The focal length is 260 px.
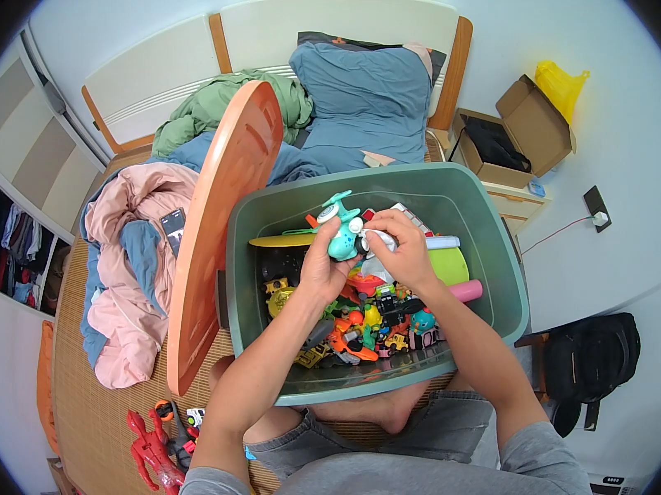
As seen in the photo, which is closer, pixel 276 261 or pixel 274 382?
pixel 274 382

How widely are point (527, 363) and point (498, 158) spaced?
814 millimetres

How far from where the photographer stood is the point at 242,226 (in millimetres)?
453

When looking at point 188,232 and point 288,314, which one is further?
point 288,314

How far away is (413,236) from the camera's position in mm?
329

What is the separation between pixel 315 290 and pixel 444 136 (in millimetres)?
804

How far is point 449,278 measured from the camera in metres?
0.523

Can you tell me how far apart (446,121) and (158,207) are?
3.229 feet

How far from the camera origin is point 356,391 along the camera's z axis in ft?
1.071

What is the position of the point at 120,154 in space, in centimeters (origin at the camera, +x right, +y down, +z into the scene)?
(-116.0, -53.0, 97.4)

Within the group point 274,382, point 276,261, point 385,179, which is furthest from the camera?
point 385,179

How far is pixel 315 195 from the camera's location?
0.555 metres

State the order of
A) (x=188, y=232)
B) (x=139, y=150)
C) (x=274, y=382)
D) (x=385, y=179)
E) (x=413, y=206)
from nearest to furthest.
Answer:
(x=188, y=232)
(x=274, y=382)
(x=385, y=179)
(x=413, y=206)
(x=139, y=150)

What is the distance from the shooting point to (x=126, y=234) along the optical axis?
0.500m

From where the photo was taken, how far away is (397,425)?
0.464 meters

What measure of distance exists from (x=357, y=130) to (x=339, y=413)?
768 millimetres

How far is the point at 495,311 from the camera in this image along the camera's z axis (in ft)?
1.378

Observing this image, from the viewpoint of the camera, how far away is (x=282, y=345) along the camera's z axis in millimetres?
317

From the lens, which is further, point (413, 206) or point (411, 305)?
point (413, 206)

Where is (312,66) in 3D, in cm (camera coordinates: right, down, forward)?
(-5.4, -53.9, 61.6)

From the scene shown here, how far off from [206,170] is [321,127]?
0.582 m

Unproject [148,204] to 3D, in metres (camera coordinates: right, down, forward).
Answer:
(-0.499, -0.125, 0.562)

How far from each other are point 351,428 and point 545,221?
967mm
